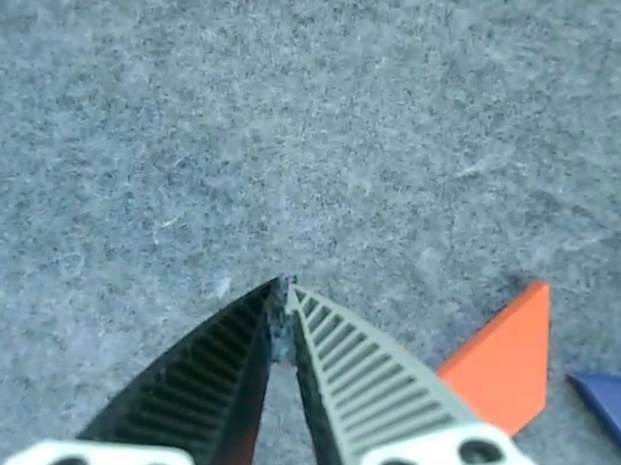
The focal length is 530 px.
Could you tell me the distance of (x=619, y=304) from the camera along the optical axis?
0.153 meters

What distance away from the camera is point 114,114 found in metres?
0.157

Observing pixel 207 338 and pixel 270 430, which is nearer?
pixel 207 338

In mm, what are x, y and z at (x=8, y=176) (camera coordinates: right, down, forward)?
(-91, -17, 160)

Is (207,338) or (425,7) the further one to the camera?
(425,7)

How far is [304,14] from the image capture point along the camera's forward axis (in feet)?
0.502

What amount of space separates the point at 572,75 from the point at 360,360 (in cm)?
10.9

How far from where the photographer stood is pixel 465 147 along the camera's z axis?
15.3 cm

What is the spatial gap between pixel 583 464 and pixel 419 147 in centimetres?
10.4

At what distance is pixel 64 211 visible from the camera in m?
0.159

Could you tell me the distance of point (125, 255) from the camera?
0.521 feet

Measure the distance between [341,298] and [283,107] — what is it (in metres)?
0.059

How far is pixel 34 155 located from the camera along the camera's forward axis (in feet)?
0.522

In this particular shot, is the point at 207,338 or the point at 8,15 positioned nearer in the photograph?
the point at 207,338

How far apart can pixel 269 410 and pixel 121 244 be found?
0.218 ft

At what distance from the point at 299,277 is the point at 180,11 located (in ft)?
0.283

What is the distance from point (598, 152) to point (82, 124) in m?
0.151

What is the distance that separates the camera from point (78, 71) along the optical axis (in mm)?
157

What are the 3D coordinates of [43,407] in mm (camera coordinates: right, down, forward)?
(-81, 53, 162)

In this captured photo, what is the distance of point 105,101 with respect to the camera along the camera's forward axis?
0.515 ft

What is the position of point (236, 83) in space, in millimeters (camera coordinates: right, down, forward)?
(-22, -44, 155)
